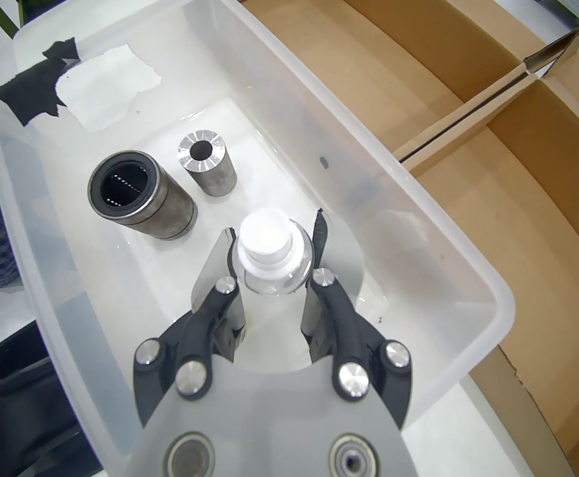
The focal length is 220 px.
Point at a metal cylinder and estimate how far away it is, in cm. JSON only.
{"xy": [131, 191], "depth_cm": 17.1}
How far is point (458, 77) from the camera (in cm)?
22.3
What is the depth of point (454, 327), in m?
0.113
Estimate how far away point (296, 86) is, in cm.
13.5
